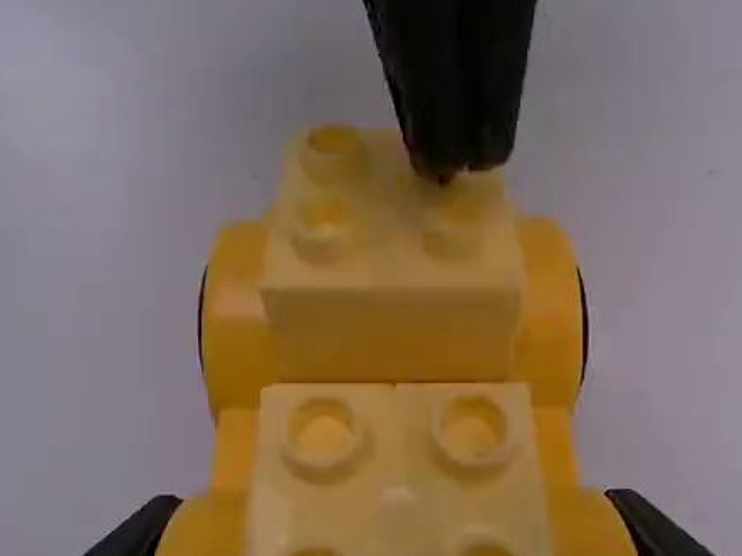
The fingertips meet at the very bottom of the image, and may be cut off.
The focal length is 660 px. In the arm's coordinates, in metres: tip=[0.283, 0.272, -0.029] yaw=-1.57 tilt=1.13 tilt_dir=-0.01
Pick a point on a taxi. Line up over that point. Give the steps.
Taxi: pixel (397, 459)
Where the gripper would land: (402, 531)
Offset right in the picture: about -0.001 m
Offset up in the picture: about -0.002 m
Picture right, in the arm's axes = (cos(yaw), sin(yaw)) = (cos(-1.57), sin(-1.57)) = (0.001, -1.000)
Picture up, in the arm's axes = (-sin(yaw), cos(yaw)) = (1.000, 0.001)
Move = offset right * picture right + offset up * picture up = -0.001 * (0.001, -1.000) + (-0.002) * (1.000, 0.001) = (-0.002, 0.001) m
Target = tip + move = (0.283, 0.272) + (-0.002, 0.001) = (0.281, 0.273) m
Distance to move = sqrt((-0.002)^2 + 0.001^2) = 0.002 m
Lined up before the move (within 0.02 m)? 0.002 < 0.02, so yes
